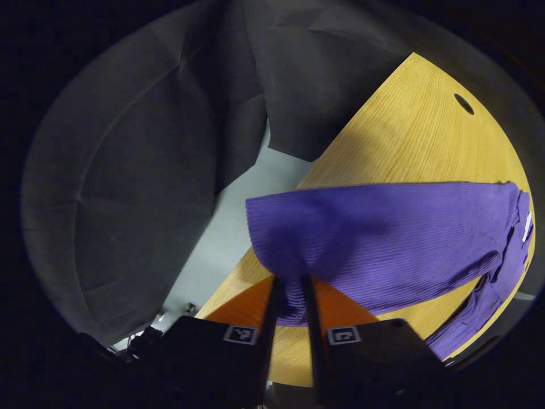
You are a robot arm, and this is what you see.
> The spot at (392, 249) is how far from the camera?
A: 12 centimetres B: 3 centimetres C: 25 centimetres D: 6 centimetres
A
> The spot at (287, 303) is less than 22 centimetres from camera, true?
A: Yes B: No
A
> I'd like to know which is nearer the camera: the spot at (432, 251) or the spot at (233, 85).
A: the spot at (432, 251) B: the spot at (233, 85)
A
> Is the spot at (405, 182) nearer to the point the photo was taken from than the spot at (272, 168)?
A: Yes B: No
A
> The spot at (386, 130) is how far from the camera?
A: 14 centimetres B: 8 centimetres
A
